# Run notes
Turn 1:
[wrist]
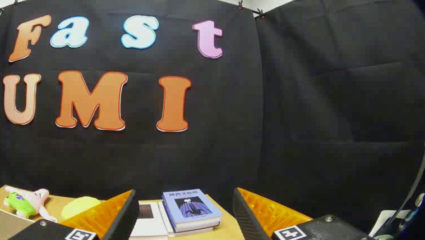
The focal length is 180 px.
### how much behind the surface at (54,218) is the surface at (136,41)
About 41.8cm further away.

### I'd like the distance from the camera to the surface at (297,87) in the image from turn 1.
The depth is 89.9cm.

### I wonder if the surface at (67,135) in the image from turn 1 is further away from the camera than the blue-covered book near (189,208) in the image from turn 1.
Yep

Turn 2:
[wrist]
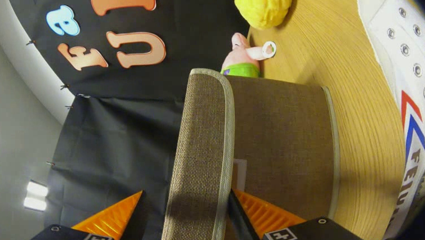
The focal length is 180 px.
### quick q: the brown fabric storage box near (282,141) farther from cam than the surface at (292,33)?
Nope

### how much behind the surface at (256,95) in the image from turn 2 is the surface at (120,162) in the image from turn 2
It's 75.6cm farther away.

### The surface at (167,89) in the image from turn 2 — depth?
Close to 112.5cm.

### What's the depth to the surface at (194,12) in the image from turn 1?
Close to 94.1cm.

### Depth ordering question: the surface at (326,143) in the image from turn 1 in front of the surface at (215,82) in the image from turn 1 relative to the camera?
Yep

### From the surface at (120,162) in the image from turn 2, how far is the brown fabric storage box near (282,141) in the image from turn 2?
It's about 101.4cm.

